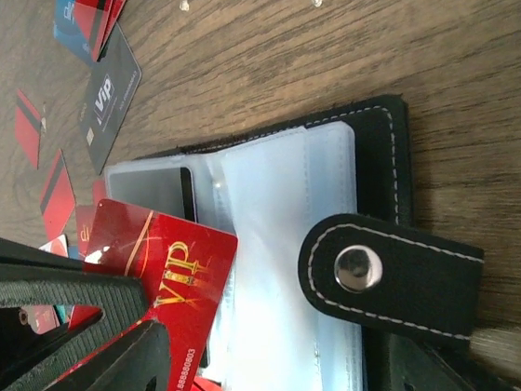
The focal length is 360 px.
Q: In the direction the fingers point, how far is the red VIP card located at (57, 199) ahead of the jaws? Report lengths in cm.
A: 20.6 centimetres from the fingertips.
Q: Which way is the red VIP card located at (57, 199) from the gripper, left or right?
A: The red VIP card located at (57, 199)? left.
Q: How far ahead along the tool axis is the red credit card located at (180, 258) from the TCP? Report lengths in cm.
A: Around 4.7 centimetres forward.
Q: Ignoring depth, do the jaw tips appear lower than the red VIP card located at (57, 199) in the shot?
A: Yes.
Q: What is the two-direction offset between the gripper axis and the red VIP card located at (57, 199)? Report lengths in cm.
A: It's 18.7 centimetres left and 4.8 centimetres down.
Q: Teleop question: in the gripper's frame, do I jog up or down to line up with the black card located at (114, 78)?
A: The gripper should go up.
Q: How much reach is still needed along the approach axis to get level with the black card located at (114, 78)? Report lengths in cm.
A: Around 15.1 centimetres forward.
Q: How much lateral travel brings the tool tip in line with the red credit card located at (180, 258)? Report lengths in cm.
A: About 3.8 centimetres left.
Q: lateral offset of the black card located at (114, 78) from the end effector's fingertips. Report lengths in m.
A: 0.097 metres left, approximately.
